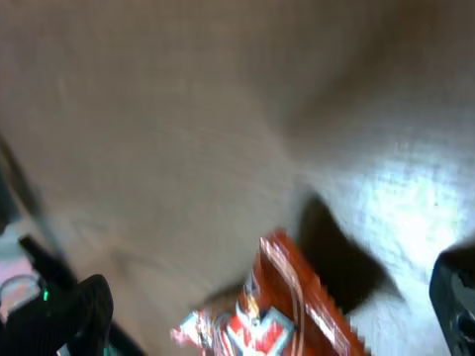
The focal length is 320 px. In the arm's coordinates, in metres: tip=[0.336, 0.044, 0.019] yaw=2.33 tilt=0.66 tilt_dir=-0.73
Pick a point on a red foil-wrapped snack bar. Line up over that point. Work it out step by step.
Red foil-wrapped snack bar: pixel (285, 320)
Spot straight below the gripper: (292, 266)
Gap right in the picture ≈ 0.003 m
Gap up in the picture ≈ -0.015 m
Picture right, in the arm's axes = (cos(yaw), sin(yaw)) = (cos(2.33), sin(2.33)) = (-0.688, 0.725)
Picture up, in the arm's axes = (-sin(yaw), cos(yaw)) = (-0.725, -0.688)
Move = gap right × picture right + gap up × picture up = 0.003 × (-0.688, 0.725) + (-0.015) × (-0.725, -0.688) = (0.009, 0.012) m
Target = tip + move = (0.336, 0.044) + (0.009, 0.012) = (0.345, 0.056) m
Length of the move = √(0.009² + 0.012²) = 0.015 m
Lined up to begin with (within 0.02 m)? 0.015 < 0.02, so yes
